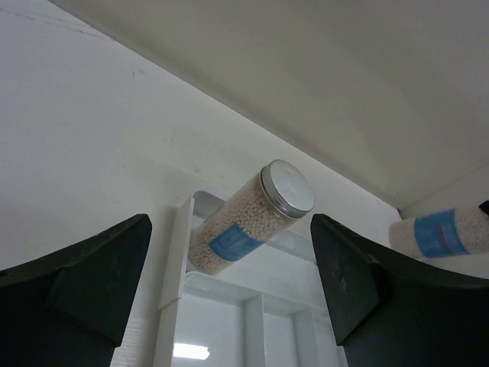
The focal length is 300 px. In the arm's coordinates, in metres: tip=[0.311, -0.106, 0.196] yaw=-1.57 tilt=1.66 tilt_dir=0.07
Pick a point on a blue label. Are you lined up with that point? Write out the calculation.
Blue label: pixel (233, 244)
Where the gripper would land if it went straight down: (105, 329)
Offset right in the image ≈ 0.079 m
Offset up in the image ≈ 0.079 m
Image right, in the arm's axes = (cos(yaw), sin(yaw)) = (cos(-1.57), sin(-1.57)) = (0.001, -1.000)
Image up, in the arm's axes = (-sin(yaw), cos(yaw)) = (1.000, 0.001)
Move = offset right · image right + offset up · image up = 0.079 · (0.001, -1.000) + 0.079 · (1.000, 0.001) = (0.079, -0.079) m
Goal = tip + move = (0.311, -0.106) + (0.079, -0.079) = (0.390, -0.185) m
Length of the move = √(0.079² + (-0.079)²) = 0.112 m
Lined up (within 0.02 m)? 0.112 ≥ 0.02, so no
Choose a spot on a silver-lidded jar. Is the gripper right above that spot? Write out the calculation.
Silver-lidded jar: pixel (277, 196)
Where the gripper would land if it went straight down: (105, 329)
Offset right in the image ≈ 0.070 m
Offset up in the image ≈ 0.081 m
Image right, in the arm's axes = (cos(yaw), sin(yaw)) = (cos(-1.57), sin(-1.57)) = (0.001, -1.000)
Image up, in the arm's axes = (-sin(yaw), cos(yaw)) = (1.000, 0.001)
Move = offset right · image right + offset up · image up = 0.070 · (0.001, -1.000) + 0.081 · (1.000, 0.001) = (0.081, -0.070) m
Goal = tip + move = (0.311, -0.106) + (0.081, -0.070) = (0.392, -0.176) m
Length of the move = √(0.081² + (-0.070)²) = 0.107 m
Lined up (within 0.02 m)? 0.107 ≥ 0.02, so no
